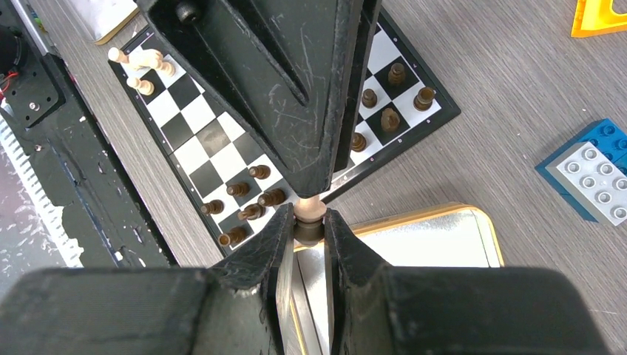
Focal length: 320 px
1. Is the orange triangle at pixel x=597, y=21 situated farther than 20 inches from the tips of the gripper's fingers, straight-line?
no
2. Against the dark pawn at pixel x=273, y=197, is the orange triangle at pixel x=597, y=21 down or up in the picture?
up
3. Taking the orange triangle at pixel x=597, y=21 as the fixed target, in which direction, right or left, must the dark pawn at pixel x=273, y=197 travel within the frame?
right
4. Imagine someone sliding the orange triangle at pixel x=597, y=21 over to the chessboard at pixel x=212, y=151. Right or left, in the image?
left
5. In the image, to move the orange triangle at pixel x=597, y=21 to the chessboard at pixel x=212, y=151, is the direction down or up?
down
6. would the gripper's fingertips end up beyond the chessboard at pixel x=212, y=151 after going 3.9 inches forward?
no
